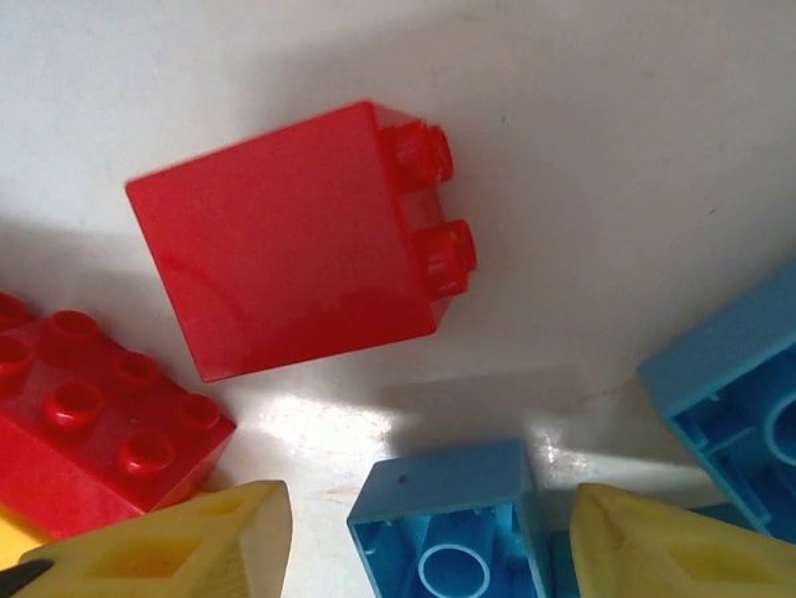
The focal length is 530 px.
> Down or up in the picture: which way must the upturned blue brick seen at column 454, row 542 go to end up at the red brick seen at column 294, row 240?
up
> Along the horizontal axis, is the gripper to the left of the red brick seen at column 294, row 240? Yes or no?
no
> quick one: does the upturned blue brick seen at column 454, row 542 move right or left to get to the red brick seen at column 294, row 240?
left
